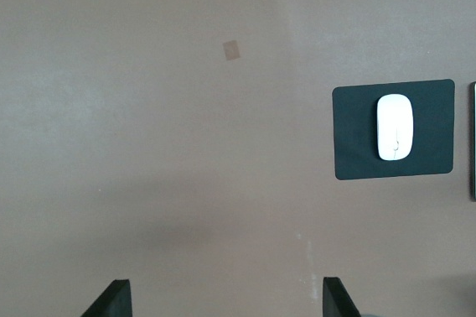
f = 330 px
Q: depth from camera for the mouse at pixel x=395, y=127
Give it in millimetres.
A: ~543 mm.
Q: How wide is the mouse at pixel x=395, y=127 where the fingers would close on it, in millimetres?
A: ~58 mm.
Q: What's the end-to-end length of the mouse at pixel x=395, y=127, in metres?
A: ~0.110 m.
